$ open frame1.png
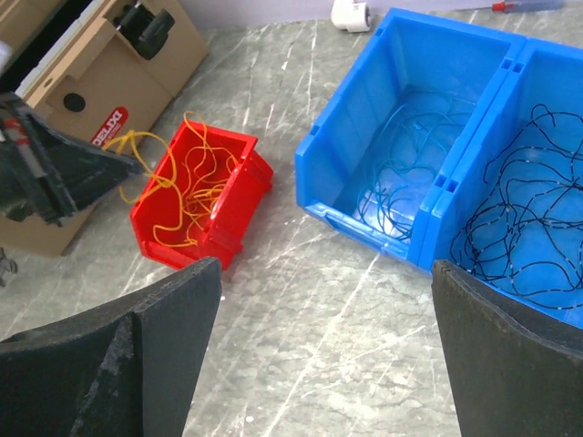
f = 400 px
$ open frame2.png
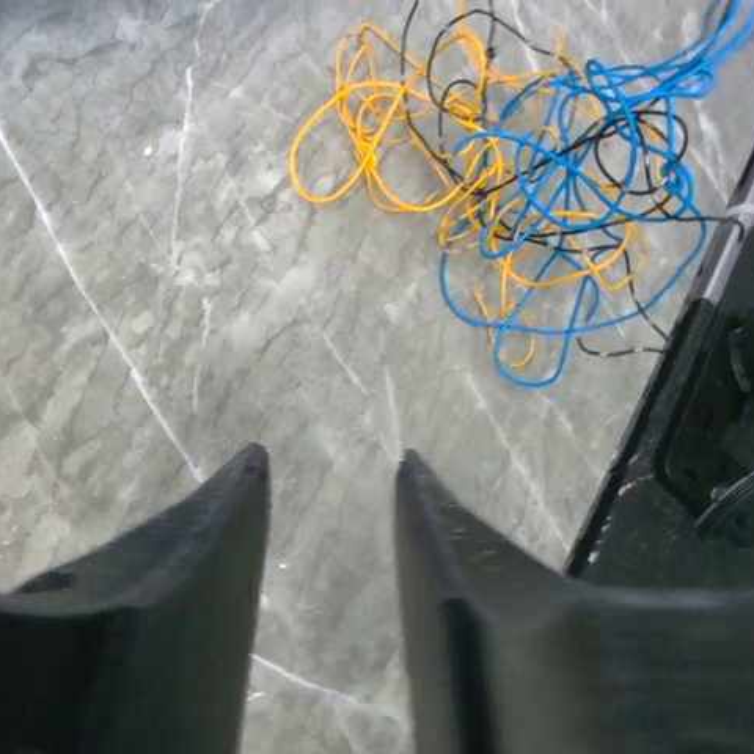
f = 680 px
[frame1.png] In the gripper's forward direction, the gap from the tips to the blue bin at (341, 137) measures 272 millimeters.
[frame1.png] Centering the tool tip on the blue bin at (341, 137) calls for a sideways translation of 6 millimeters to the right.
